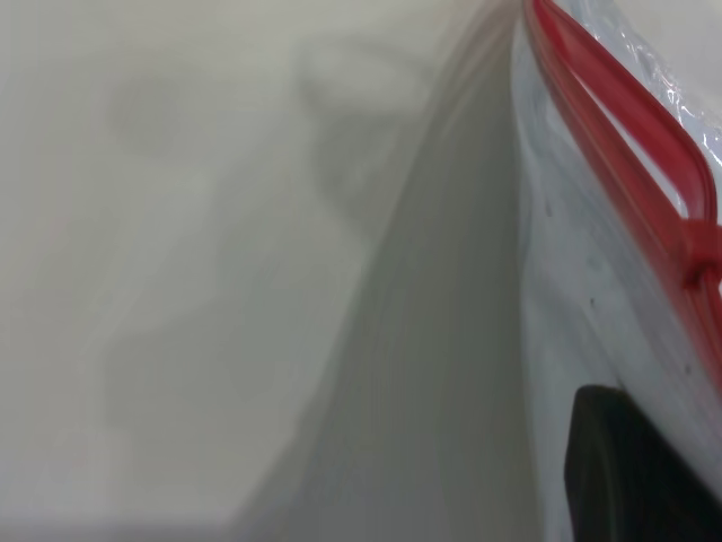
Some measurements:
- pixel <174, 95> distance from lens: 21 centimetres
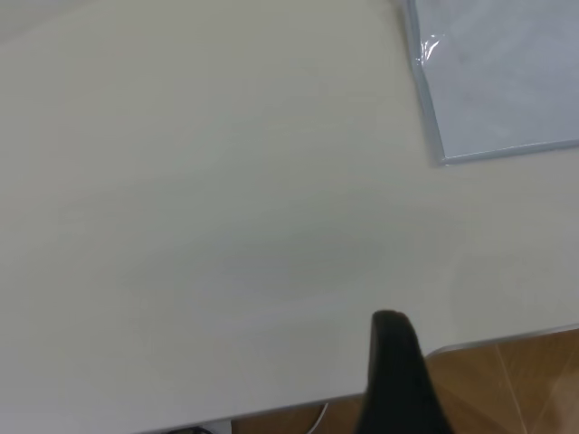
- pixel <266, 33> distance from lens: 58 centimetres
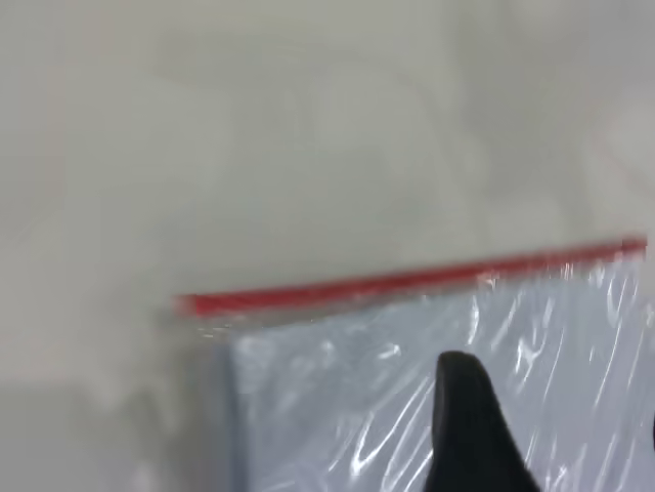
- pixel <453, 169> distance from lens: 36 centimetres
